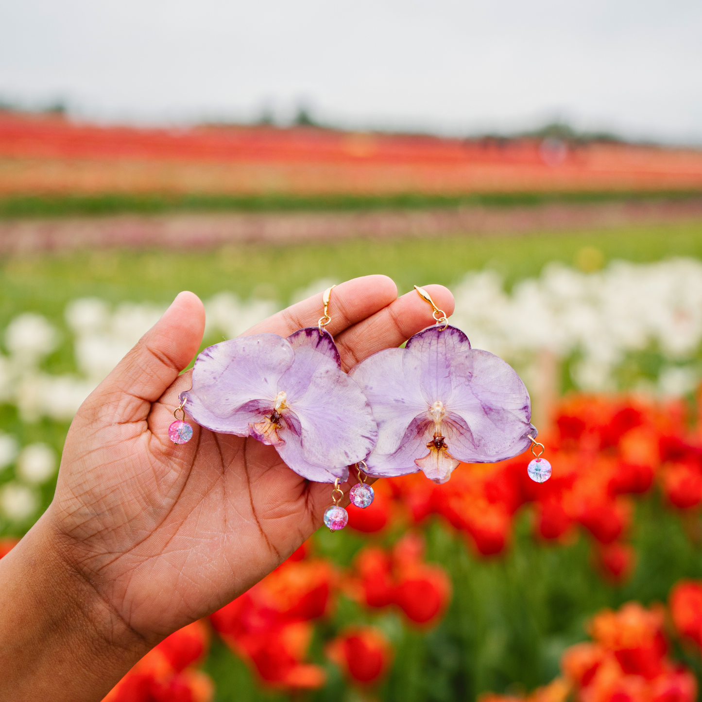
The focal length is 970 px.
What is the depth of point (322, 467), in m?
0.34
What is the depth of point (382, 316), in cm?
36.9
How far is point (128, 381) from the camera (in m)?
0.36
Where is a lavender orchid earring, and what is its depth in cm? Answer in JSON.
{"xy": [285, 400], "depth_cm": 33.6}
